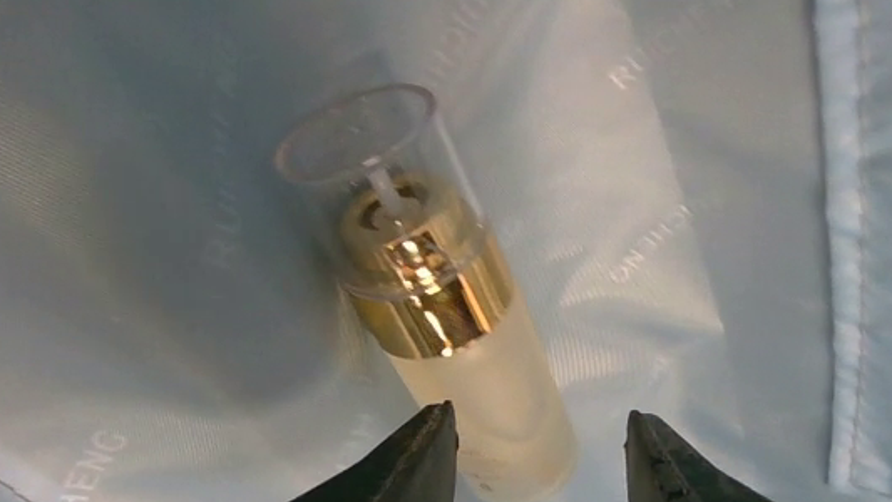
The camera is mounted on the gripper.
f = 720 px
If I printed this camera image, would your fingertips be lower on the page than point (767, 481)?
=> No.
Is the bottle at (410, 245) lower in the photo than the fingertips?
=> No.
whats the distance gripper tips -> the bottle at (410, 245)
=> Estimated at 4.5 centimeters.
